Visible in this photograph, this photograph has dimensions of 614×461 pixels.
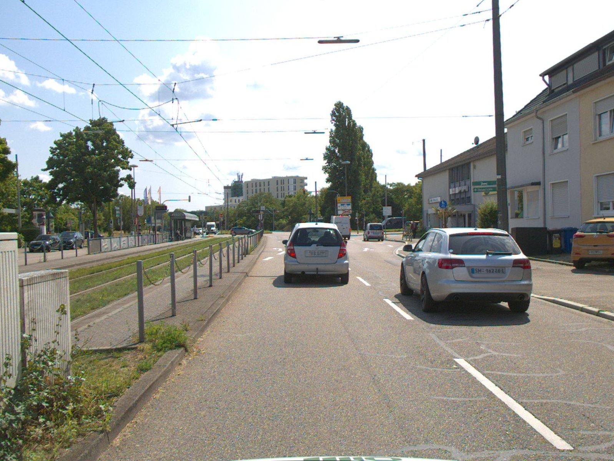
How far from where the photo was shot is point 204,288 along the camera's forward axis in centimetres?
1382

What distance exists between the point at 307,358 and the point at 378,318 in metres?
3.28

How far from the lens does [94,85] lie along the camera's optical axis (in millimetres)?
24449

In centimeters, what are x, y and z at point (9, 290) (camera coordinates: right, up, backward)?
(-192, -37, -403)

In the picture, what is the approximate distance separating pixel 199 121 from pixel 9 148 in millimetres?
25188

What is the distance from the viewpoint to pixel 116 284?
691 inches

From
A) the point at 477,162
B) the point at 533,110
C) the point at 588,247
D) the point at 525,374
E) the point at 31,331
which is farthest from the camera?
the point at 477,162

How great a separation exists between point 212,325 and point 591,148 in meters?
21.4

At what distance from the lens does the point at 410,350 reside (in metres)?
7.57

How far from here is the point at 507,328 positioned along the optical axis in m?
9.29

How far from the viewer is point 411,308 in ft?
38.0

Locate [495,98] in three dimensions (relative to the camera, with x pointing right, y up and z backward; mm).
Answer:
(7754, 5168, -25365)

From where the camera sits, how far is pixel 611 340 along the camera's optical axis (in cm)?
830

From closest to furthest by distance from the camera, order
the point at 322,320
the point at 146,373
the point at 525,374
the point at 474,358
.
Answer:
the point at 146,373, the point at 525,374, the point at 474,358, the point at 322,320

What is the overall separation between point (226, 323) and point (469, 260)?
3971 millimetres

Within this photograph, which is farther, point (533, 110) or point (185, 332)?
point (533, 110)

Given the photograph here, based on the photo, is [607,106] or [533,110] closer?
[607,106]

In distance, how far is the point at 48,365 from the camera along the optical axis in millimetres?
4329

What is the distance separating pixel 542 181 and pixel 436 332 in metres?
24.1

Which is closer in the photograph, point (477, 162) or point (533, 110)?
point (533, 110)

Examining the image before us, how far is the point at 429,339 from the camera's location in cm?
831

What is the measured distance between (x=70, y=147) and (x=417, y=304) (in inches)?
2512

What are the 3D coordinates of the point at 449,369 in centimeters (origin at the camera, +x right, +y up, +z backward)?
(154, -142, -664)
